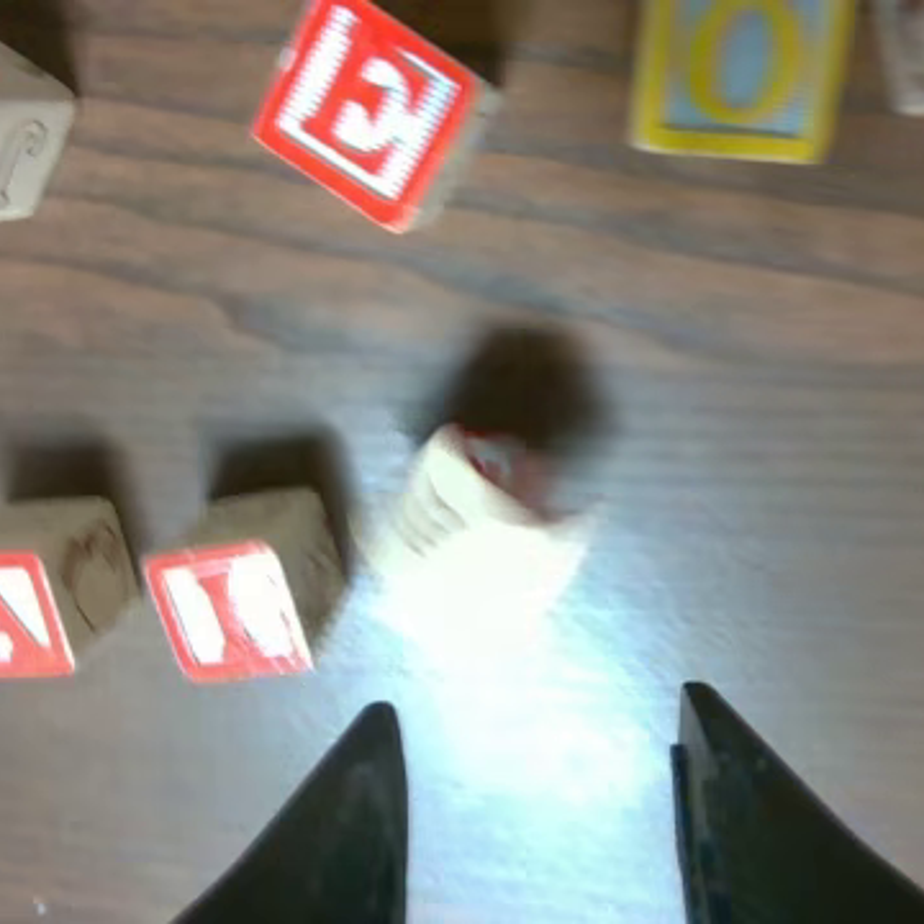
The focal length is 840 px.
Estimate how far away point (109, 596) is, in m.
0.195
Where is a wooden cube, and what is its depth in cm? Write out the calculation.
Location: (740, 62)
Edges: (637, 67), (840, 83)
Apparent span = sqrt((840 - 637)^2 + (83 - 67)^2) = 204 px
Physical span ≈ 3.2 cm
Depth = focal length * physical span / apparent span = 840 * 3.2 / 204 = 13.2 cm
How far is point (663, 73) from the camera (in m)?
0.132
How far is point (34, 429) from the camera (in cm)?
19.6
